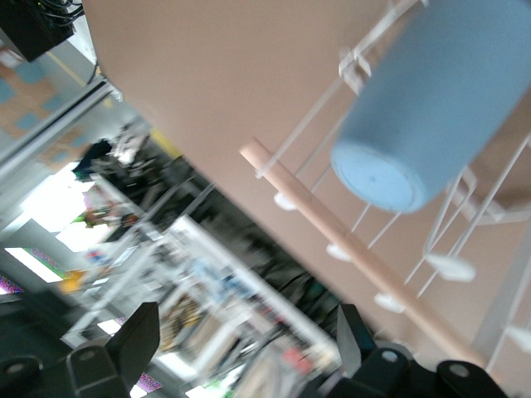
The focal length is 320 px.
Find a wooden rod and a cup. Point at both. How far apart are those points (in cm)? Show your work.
Wooden rod: at (349, 253), depth ≈ 21.1 cm
Cup: at (431, 104), depth ≈ 13.6 cm
Offset in the image plane ≈ 7.7 cm
Depth offset = 21.1 − 13.6 = 7.5 cm
Straight-line distance = √(offset in the image plane² + depth offset²) = √(7.7² + 7.5²) = 10.7 cm
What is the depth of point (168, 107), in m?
0.68
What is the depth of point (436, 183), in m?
0.14
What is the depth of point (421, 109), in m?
0.14
